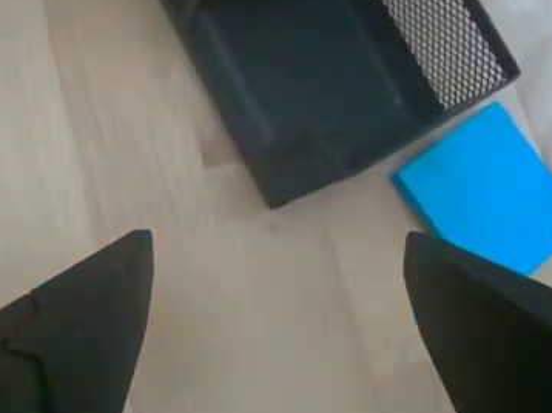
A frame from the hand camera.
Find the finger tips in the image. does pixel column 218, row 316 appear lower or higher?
Lower.
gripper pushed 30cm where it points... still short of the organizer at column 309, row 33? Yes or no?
No.
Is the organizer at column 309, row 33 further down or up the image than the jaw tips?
Up.
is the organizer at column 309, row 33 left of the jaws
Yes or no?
No.
